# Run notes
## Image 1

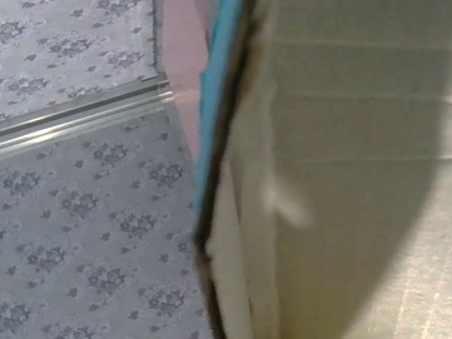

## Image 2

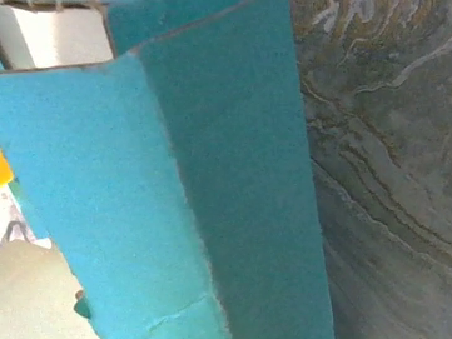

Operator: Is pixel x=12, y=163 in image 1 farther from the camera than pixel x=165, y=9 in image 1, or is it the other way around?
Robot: pixel x=12, y=163 in image 1
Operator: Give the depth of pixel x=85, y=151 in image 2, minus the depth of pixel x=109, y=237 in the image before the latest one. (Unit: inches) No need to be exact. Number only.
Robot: -24
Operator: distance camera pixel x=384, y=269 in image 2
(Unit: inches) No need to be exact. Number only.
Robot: 5
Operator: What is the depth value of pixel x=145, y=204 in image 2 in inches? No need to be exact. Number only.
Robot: 3
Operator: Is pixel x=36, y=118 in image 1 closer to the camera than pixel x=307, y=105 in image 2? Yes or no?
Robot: No.
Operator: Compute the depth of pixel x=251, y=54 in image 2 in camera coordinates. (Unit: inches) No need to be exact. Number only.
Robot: 3
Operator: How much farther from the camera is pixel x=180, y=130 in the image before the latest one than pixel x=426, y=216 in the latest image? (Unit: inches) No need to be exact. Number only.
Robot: 25
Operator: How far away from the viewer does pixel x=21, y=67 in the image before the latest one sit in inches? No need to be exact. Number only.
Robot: 24
